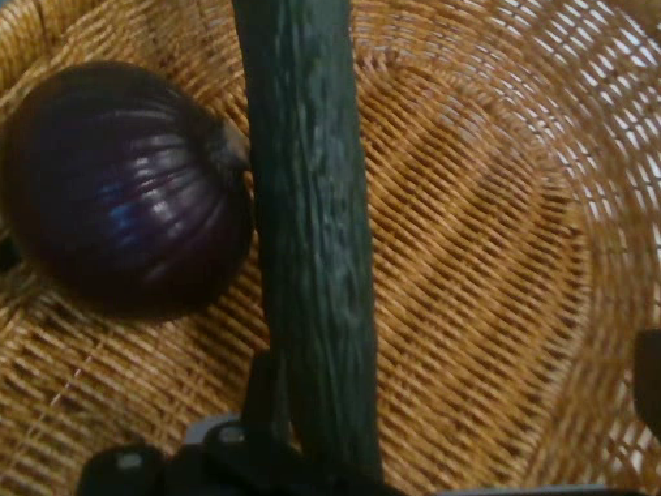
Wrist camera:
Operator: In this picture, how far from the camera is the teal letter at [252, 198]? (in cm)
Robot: I can't answer that: there isn't a teal letter in the photo.
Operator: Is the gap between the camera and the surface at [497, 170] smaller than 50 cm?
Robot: yes
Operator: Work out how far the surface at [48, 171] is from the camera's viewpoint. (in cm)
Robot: about 21.7 cm
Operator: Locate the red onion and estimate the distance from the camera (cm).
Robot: [123, 189], 21.8 cm
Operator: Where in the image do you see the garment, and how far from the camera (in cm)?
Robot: I can't tell, because I don't see any garment.
